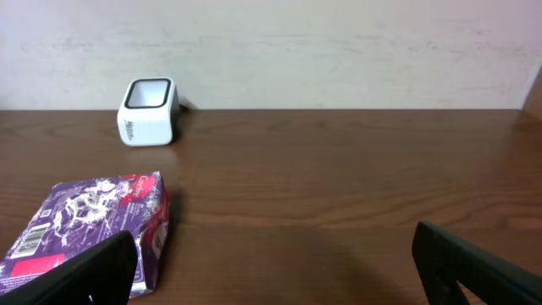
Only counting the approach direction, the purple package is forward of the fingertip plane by 14.9 cm.
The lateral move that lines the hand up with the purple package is 17.2 cm left.
